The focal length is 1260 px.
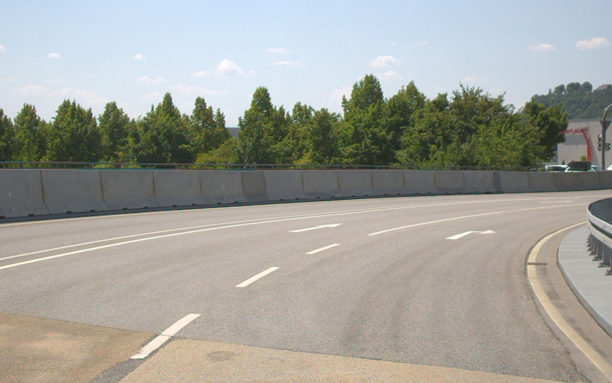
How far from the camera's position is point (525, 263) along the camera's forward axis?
21.2m

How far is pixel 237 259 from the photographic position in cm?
2031

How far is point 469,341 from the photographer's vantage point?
38.2ft

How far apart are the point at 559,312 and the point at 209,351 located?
514 cm

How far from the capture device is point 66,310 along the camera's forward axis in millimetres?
13206

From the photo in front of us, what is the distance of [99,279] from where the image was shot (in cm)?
1645

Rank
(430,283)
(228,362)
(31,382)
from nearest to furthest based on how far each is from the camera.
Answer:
1. (31,382)
2. (228,362)
3. (430,283)

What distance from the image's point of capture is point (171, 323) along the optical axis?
1233 cm

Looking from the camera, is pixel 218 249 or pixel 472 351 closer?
pixel 472 351

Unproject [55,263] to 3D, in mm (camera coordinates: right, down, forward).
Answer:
(-3661, 1042, 18450)

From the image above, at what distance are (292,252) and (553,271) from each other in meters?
5.00

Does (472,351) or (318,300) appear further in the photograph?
(318,300)

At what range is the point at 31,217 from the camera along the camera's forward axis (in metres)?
29.2

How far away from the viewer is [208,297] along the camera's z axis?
14.9 meters

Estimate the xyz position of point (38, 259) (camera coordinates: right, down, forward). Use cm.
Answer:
(-404, 101, 1902)

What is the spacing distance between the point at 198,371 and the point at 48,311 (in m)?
3.90

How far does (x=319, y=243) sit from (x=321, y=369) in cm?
1510

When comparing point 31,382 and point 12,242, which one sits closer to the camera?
point 31,382

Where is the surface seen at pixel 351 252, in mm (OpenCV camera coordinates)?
(824, 1100, 22793)

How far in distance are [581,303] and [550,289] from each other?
1.69 metres

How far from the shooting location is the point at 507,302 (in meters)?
15.2

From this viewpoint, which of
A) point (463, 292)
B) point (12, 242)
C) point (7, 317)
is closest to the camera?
point (7, 317)

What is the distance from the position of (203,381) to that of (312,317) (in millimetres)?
4131
